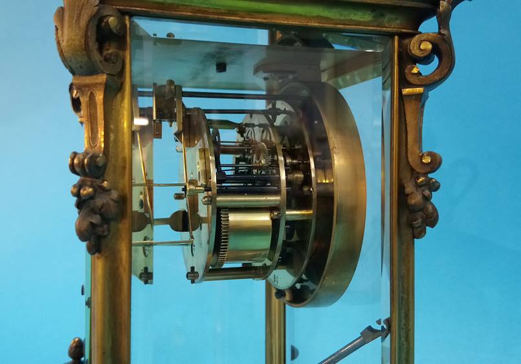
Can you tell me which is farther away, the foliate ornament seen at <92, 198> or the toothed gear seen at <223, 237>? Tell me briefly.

I'd go with the toothed gear.

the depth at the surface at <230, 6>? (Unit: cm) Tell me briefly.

The surface at <230, 6> sits about 36cm away.

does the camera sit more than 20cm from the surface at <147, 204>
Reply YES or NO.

YES

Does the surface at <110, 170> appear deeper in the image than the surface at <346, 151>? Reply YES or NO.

NO

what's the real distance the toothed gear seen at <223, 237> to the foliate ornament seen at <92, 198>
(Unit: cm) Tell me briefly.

8cm or so.

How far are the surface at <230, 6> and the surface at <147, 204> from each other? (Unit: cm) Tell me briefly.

Around 10cm, point to point.

